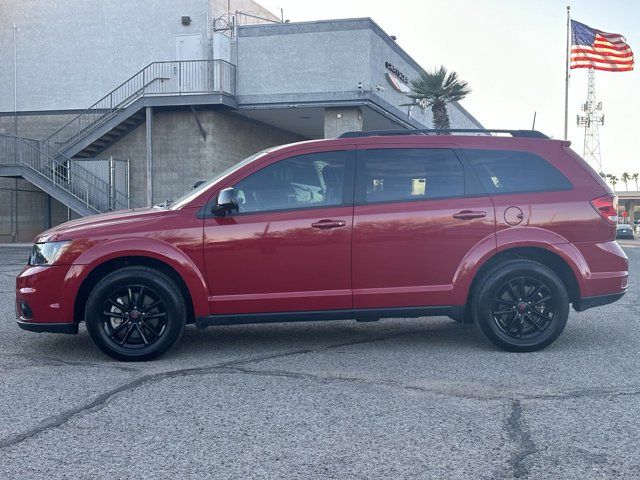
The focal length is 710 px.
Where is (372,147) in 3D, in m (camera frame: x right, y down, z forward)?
(0.46, -0.81, 6.21)

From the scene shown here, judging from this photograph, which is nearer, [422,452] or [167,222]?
[422,452]

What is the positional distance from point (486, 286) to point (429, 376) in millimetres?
1137

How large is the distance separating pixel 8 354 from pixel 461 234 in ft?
13.2

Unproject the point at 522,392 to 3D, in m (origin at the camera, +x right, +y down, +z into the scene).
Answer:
(1.38, 1.04, 4.83)

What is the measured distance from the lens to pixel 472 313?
613 cm

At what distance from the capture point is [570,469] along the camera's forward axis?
136 inches

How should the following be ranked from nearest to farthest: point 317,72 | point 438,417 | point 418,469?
point 418,469
point 438,417
point 317,72

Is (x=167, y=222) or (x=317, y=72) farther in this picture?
(x=317, y=72)

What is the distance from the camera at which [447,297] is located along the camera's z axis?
19.9 feet

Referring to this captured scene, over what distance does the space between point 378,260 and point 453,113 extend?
127 feet

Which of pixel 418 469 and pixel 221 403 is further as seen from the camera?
pixel 221 403

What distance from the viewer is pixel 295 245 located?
5879mm

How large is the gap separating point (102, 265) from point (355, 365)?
2.24 meters

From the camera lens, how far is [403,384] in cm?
506

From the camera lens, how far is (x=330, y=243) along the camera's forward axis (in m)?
5.91

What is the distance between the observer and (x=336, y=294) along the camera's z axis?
5941 millimetres

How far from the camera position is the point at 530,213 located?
242 inches

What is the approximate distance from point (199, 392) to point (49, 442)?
1.19 meters

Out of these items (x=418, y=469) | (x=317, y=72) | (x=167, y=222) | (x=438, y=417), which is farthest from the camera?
(x=317, y=72)

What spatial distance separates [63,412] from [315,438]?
5.39 ft

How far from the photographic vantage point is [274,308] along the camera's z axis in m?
5.89

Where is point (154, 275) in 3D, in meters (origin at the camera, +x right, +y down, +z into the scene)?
(-1.35, 0.29, 5.77)
